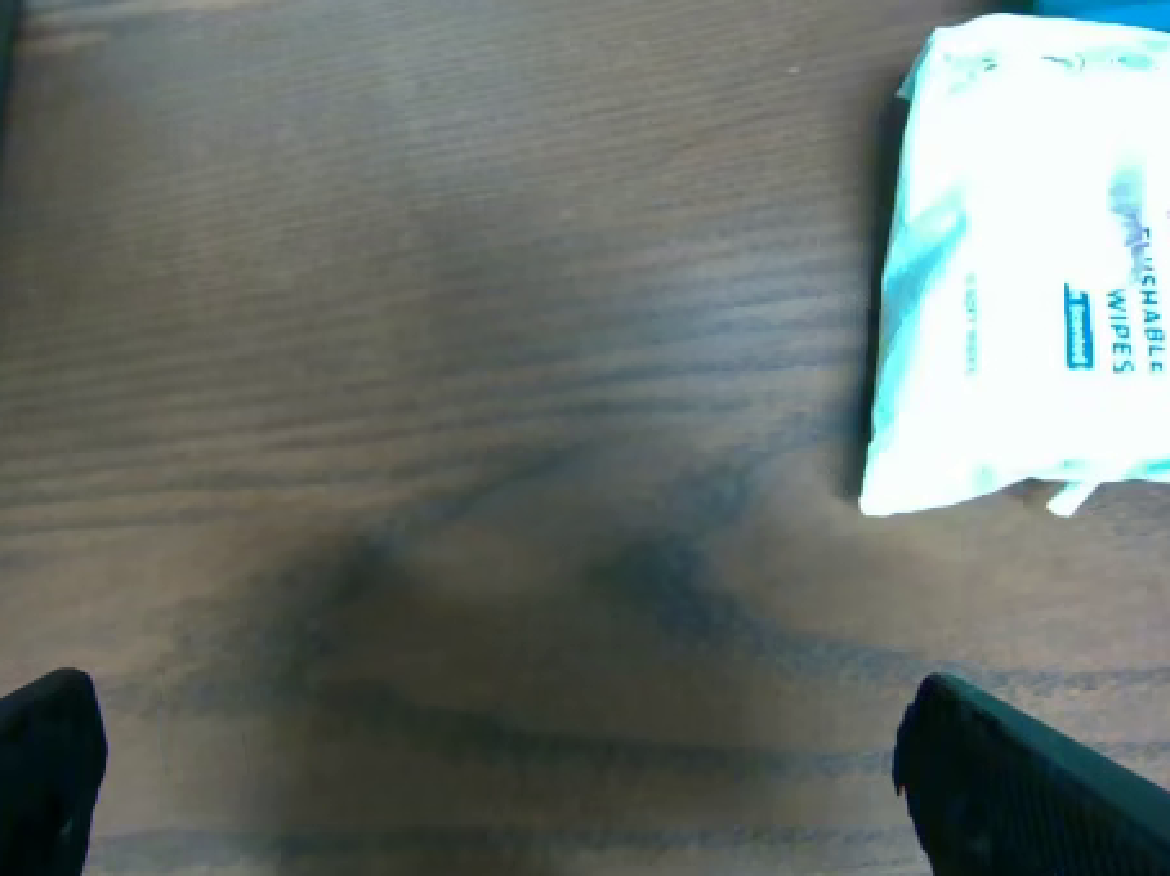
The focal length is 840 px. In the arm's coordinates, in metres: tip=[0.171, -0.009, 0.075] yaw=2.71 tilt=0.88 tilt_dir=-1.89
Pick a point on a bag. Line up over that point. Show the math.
Bag: pixel (1063, 323)
Going straight down, the gripper lands at: (544, 756)
Error right in the picture ≈ 0.104 m
Error up in the picture ≈ 0.075 m
Picture right, in the arm's axes = (cos(yaw), sin(yaw)) = (cos(2.71), sin(2.71)) = (-0.908, 0.418)
Picture up, in the arm's axes = (-sin(yaw), cos(yaw)) = (-0.418, -0.908)
Move = error right × picture right + error up × picture up = 0.104 × (-0.908, 0.418) + 0.075 × (-0.418, -0.908) = (-0.126, -0.025) m
New position = tip + move = (0.171, -0.009) + (-0.126, -0.025) = (0.045, -0.034) m
Length of the move = √((-0.126)² + (-0.025)²) = 0.128 m
Lined up before the move (within 0.02 m)? 0.128 ≥ 0.02, so no
